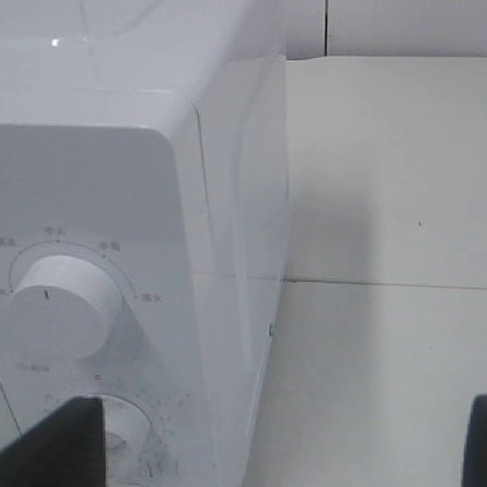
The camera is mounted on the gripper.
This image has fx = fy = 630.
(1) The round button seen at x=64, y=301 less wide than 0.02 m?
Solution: No
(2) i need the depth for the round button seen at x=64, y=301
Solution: Approximately 0.220 m
